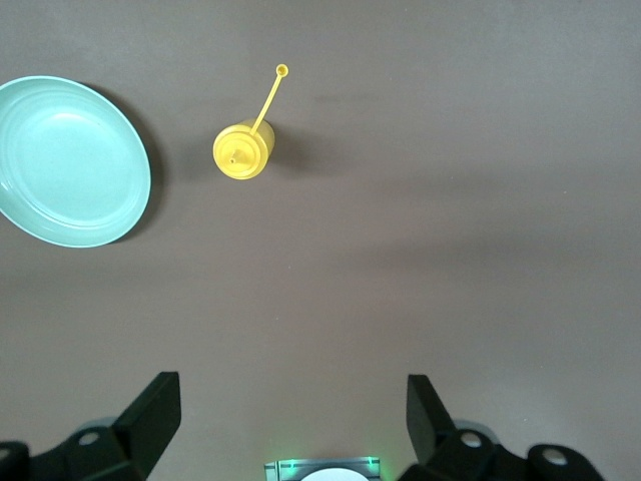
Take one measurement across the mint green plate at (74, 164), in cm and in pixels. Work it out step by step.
Physical span ≈ 19.7 cm
Edge pixels: (75, 82), (75, 247)
Apparent span = 247 - 82 = 165 px
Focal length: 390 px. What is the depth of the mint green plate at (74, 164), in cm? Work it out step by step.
Depth = focal length * physical span / apparent span = 390 * 19.7 / 165 = 46.6 cm
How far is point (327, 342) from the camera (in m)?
0.568
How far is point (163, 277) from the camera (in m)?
0.525
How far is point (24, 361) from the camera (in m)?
0.563
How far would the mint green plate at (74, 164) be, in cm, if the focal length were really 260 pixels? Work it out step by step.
Depth = focal length * physical span / apparent span = 260 * 19.7 / 165 = 31.0 cm
